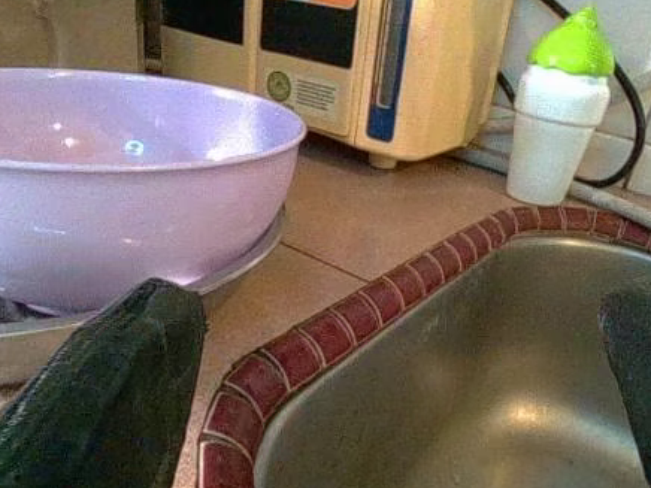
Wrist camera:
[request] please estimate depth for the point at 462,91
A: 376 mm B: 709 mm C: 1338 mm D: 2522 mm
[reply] A: 376 mm
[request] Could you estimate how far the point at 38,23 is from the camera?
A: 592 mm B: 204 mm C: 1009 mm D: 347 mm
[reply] D: 347 mm
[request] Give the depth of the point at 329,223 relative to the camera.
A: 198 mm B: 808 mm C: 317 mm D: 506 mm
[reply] C: 317 mm
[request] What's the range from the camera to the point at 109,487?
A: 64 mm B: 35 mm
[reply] A: 64 mm
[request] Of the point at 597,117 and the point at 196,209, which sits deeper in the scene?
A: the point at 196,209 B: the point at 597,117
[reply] B: the point at 597,117
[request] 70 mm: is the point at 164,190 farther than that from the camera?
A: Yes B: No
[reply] A: Yes
